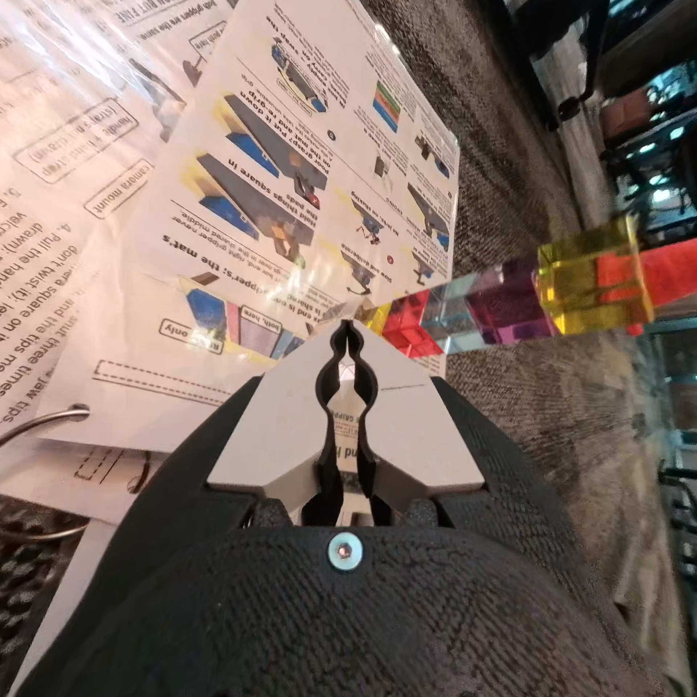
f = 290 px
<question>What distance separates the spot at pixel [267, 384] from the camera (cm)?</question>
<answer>The camera is 9.3 cm from the spot at pixel [267, 384].</answer>
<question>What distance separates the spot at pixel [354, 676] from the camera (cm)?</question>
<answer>The camera is 3.8 cm from the spot at pixel [354, 676].</answer>
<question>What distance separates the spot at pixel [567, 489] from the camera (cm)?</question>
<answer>The camera is 54.4 cm from the spot at pixel [567, 489].</answer>
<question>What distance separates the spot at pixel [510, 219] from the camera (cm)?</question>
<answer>The camera is 52.2 cm from the spot at pixel [510, 219].</answer>
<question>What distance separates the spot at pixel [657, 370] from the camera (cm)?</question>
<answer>The camera is 336.7 cm from the spot at pixel [657, 370].</answer>
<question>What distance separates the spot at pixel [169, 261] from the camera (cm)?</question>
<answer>The camera is 14.7 cm from the spot at pixel [169, 261].</answer>
